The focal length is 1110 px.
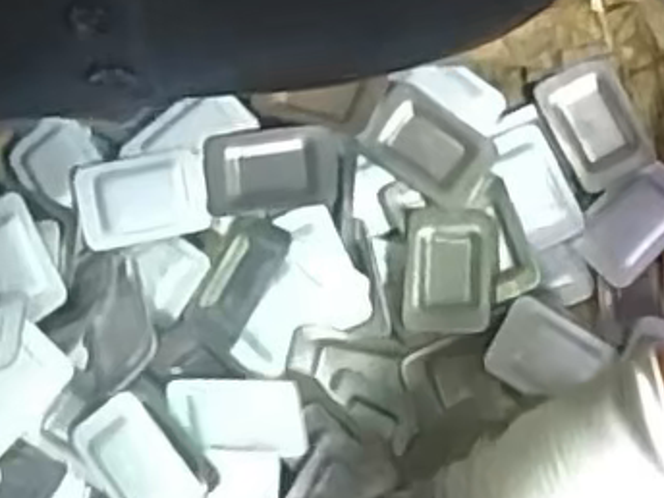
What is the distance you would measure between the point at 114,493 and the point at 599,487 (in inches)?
6.27

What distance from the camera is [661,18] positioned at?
0.342 metres

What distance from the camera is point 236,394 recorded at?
13.15 inches

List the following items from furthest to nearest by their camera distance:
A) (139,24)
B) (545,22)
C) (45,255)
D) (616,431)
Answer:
(45,255) → (545,22) → (139,24) → (616,431)

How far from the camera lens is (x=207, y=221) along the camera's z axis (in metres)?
0.352

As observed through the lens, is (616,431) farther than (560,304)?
No

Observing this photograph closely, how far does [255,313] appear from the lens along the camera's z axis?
33.8 cm

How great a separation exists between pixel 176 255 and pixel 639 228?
145mm

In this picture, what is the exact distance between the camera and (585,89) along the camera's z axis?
34.9 cm

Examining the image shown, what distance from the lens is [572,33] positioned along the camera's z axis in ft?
1.056

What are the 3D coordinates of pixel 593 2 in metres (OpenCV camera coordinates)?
(0.077, -0.072, 0.319)

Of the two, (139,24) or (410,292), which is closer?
(139,24)

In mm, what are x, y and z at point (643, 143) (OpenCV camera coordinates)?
(99, -33, 344)

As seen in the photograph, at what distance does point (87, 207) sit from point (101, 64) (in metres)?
0.077

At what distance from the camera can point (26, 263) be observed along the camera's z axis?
14.00 inches

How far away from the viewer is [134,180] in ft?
1.165

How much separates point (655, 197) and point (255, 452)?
0.478ft

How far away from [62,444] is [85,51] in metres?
0.125

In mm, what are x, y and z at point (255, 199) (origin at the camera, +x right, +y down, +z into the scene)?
(-23, -15, 352)

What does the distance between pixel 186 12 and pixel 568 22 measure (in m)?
0.114

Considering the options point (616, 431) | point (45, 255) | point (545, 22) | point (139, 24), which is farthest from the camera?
point (45, 255)

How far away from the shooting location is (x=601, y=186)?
1.136ft

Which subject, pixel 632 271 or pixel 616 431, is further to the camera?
pixel 632 271
